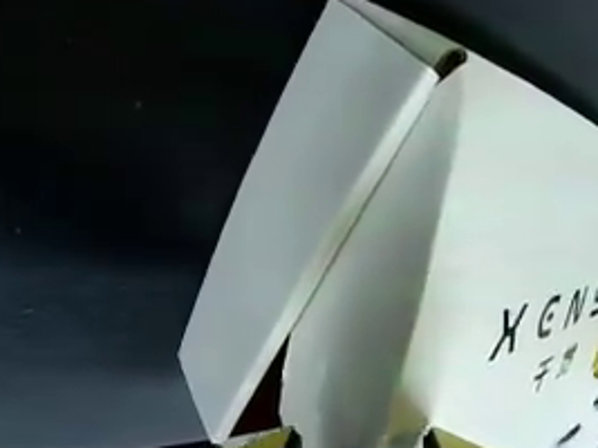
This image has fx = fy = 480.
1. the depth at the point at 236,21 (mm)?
101
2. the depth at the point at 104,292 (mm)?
139
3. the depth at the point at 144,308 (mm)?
152
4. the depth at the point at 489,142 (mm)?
89
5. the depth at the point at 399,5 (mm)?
115
